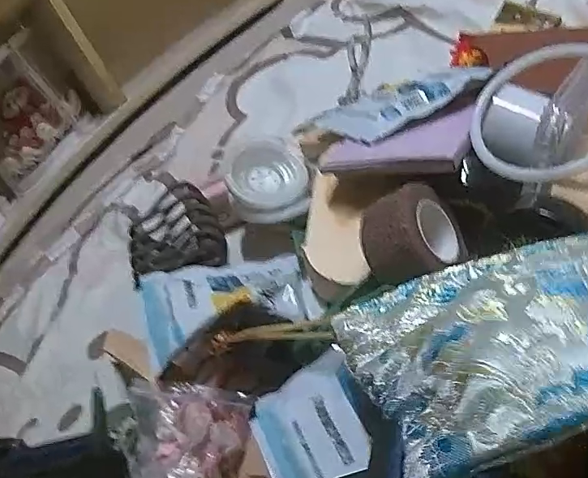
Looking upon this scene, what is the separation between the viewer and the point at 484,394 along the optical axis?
0.316 feet

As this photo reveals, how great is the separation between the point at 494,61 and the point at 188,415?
0.801ft

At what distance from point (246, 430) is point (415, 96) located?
184mm

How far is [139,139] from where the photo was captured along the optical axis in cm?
63.8

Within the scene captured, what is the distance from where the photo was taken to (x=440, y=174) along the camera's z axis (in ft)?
0.70

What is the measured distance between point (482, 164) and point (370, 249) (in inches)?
2.43

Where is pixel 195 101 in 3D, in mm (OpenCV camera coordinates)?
(-110, -146, 518)

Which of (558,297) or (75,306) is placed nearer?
(558,297)

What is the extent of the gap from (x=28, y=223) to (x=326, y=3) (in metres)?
0.50

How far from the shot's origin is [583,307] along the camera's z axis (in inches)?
3.93

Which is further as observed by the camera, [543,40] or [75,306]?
[75,306]

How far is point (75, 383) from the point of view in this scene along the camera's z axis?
0.30 metres

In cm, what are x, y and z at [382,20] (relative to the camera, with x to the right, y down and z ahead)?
(8.2, -24.0, 50.8)

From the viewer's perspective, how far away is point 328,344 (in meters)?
0.20

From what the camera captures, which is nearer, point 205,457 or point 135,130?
point 205,457

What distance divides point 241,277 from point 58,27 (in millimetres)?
633

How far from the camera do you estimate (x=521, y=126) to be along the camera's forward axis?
206 millimetres

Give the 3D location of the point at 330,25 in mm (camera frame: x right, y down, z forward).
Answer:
(29, -246, 544)

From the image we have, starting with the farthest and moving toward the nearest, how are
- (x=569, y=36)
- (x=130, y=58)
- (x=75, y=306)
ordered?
(x=130, y=58) > (x=75, y=306) > (x=569, y=36)

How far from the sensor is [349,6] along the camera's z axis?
0.56 metres

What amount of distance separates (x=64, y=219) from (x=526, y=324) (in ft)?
1.67

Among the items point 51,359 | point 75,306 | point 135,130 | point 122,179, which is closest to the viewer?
point 51,359

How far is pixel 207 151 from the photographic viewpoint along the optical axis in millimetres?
450
